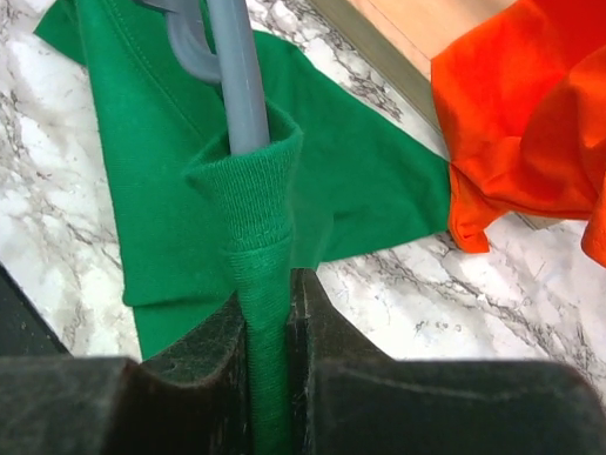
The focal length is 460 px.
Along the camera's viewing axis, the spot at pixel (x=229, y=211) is 0.102 m out.
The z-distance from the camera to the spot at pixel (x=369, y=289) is 0.429 m.
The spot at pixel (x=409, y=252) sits 0.438 m from the camera.
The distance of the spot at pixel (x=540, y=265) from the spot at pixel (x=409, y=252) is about 0.128 m.
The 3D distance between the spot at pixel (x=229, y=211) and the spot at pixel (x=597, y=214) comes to 0.181 m.
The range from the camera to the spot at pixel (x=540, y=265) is 0.442 m.
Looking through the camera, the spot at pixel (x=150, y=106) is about 0.164 m away.
